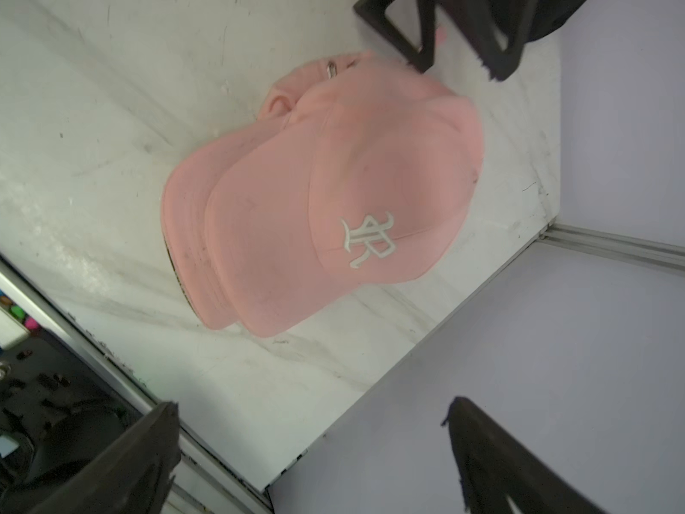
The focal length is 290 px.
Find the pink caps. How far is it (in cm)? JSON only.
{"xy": [323, 191], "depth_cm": 21.5}
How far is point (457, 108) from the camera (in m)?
0.22
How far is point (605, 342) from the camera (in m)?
0.42
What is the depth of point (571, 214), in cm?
57.7
